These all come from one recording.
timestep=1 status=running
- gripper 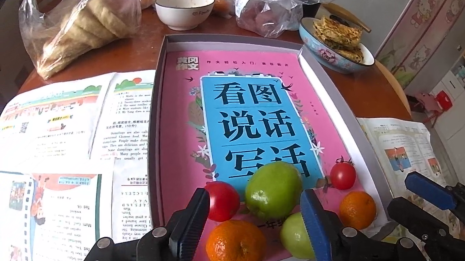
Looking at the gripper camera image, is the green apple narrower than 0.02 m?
No
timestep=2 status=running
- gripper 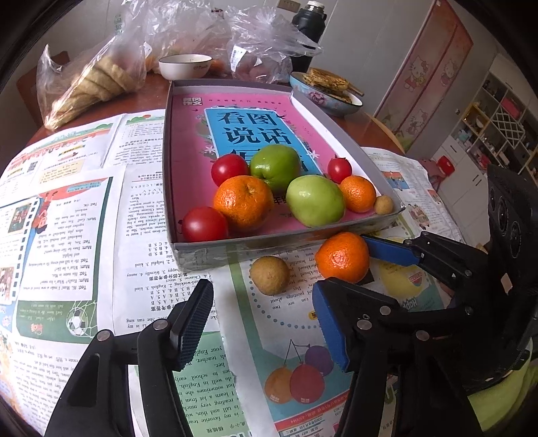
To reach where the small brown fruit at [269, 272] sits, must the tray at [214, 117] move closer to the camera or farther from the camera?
closer
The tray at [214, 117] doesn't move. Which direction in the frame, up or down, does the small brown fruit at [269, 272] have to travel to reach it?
up
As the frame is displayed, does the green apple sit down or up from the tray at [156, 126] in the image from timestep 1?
down
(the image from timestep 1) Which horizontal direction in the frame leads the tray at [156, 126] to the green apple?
right
